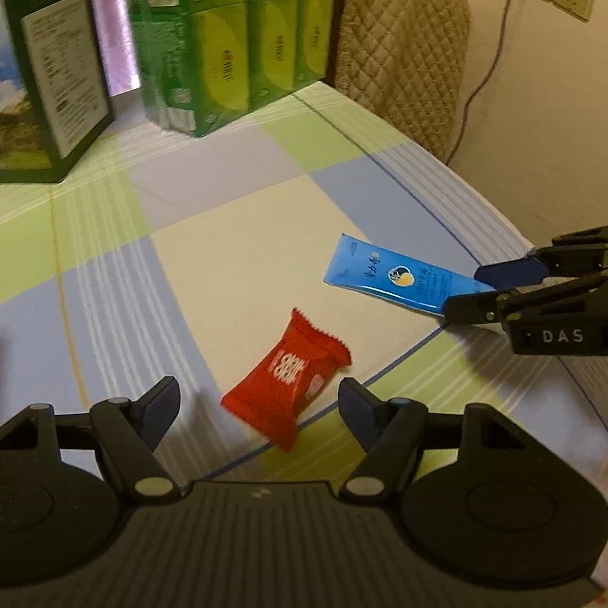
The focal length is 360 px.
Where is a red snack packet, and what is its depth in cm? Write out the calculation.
Pixel: (289, 377)
Endpoints: (253, 427), (323, 332)
Size in pixels = √((323 - 253)² + (427 - 332)²) = 118 px
Physical size ≈ 6.1 cm
Depth = focal length · physical size / size in pixels = 360 · 6.1 / 118 = 18.6 cm
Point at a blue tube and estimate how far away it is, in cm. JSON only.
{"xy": [365, 267], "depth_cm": 24.2}
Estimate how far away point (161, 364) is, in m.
0.203
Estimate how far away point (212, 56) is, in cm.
27.9
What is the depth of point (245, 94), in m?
0.343
